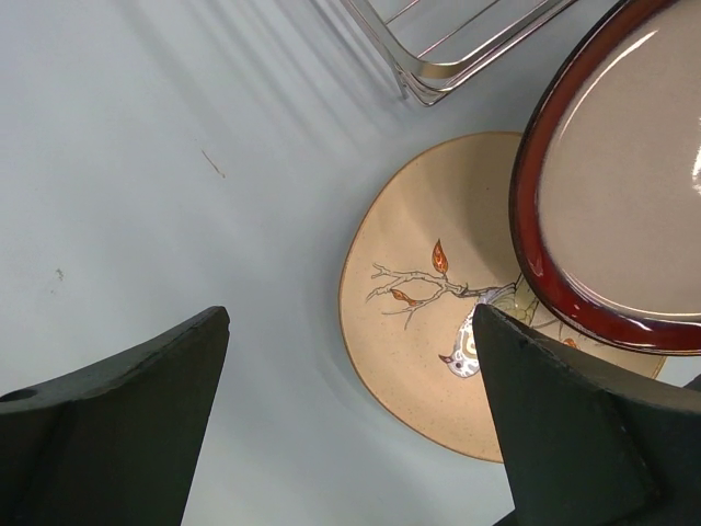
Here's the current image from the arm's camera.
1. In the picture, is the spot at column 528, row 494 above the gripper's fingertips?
No.
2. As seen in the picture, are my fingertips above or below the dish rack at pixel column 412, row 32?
Below.
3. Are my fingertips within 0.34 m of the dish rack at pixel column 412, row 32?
Yes.
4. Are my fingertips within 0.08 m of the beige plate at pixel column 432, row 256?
No.
